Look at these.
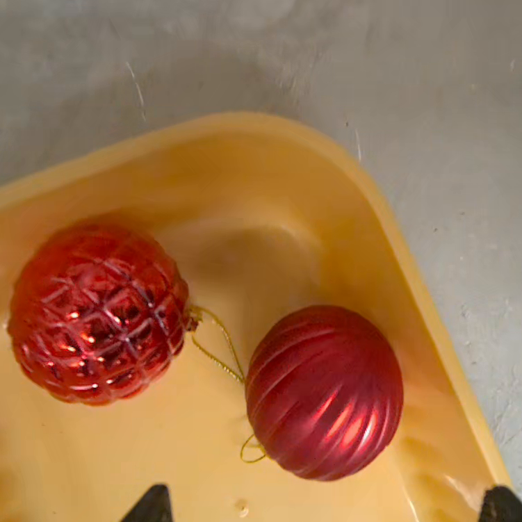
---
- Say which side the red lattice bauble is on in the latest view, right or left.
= left
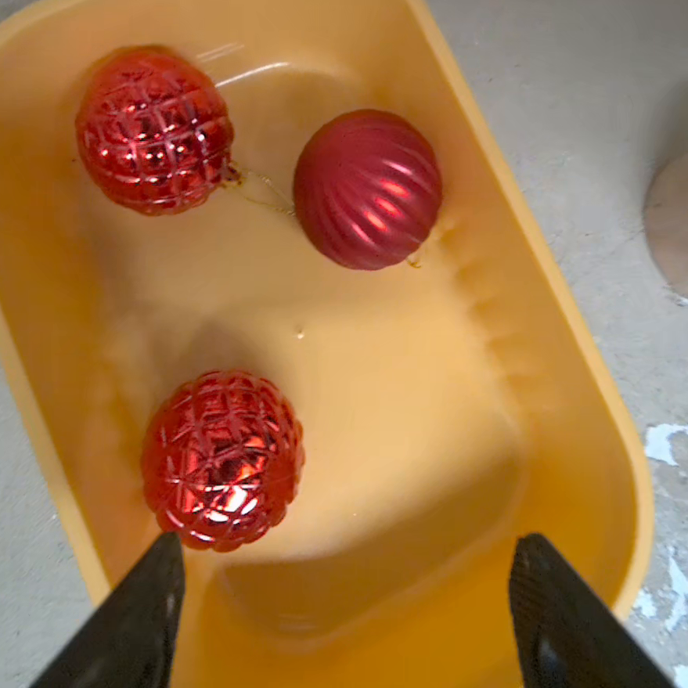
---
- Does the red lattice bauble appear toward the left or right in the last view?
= left
